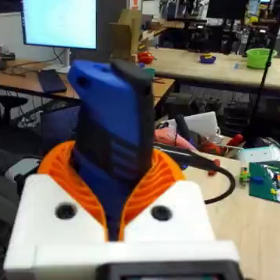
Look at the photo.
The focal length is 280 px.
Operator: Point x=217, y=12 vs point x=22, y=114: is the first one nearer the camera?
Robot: no
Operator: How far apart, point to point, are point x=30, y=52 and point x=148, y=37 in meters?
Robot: approx. 1.23m
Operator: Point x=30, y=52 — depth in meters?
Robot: approx. 2.84m
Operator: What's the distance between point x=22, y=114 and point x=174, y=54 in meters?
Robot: approx. 1.72m
